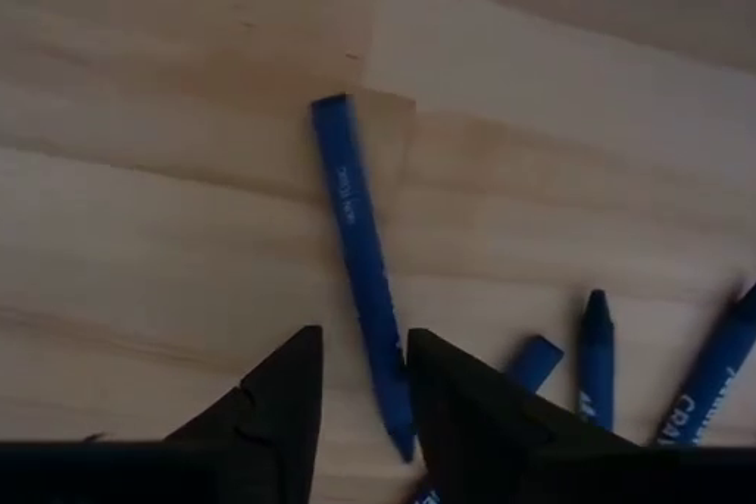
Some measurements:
**Would it be wrong to say the blue crayon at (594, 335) is in the right half of the picture?**
No.

**Turning the picture 90 degrees clockwise into portrait, which half would hold the blue crayon, the top or bottom?**
Bottom.

